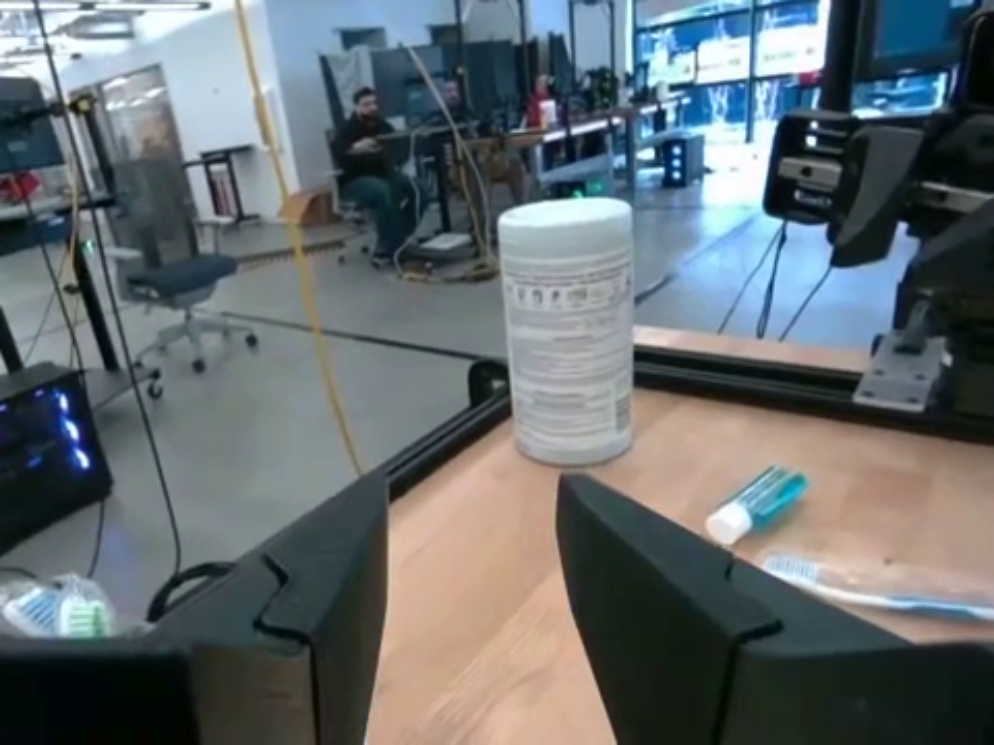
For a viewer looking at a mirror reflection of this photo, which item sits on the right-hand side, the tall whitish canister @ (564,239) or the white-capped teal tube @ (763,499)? the tall whitish canister
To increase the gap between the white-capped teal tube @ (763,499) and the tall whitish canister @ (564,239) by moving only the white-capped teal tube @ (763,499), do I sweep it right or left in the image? right
